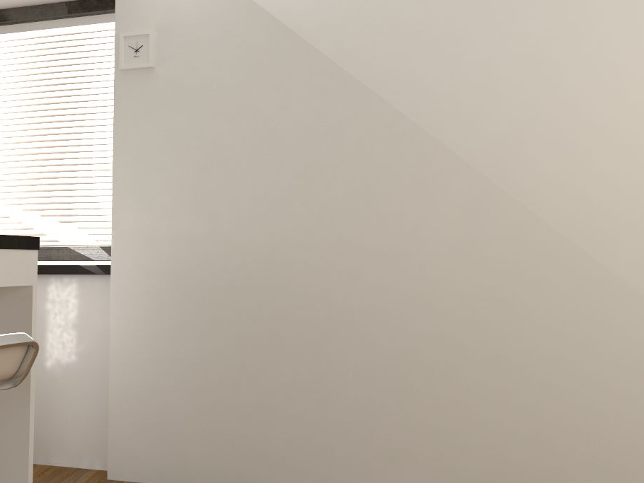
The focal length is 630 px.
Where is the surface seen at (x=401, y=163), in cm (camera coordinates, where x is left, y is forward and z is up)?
(-34, 269, 34)

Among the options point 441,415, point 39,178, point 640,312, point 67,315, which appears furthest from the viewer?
point 39,178

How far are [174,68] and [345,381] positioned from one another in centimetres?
166

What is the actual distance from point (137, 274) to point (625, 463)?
225 cm

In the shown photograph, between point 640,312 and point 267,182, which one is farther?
point 267,182

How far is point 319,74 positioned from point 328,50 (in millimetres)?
114

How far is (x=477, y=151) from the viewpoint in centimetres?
261

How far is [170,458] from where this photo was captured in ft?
9.62

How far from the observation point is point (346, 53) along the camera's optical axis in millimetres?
2771

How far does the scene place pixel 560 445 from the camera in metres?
2.49

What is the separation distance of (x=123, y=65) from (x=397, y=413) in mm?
2067

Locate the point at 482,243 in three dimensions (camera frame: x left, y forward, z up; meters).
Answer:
(-0.66, 2.59, -0.01)

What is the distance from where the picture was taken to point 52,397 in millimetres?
3240

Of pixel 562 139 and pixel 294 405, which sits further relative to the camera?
pixel 294 405

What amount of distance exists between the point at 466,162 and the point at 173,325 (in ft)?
4.99

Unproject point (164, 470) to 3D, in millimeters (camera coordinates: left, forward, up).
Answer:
(729, 2937, -1061)

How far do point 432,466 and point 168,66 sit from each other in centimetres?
217

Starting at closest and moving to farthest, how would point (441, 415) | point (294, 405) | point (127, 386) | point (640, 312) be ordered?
point (640, 312)
point (441, 415)
point (294, 405)
point (127, 386)

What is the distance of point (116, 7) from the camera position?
309cm

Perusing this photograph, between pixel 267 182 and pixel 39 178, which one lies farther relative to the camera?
pixel 39 178

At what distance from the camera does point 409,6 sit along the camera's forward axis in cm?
270

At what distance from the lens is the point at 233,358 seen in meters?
2.86

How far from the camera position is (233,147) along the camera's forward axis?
2900 millimetres
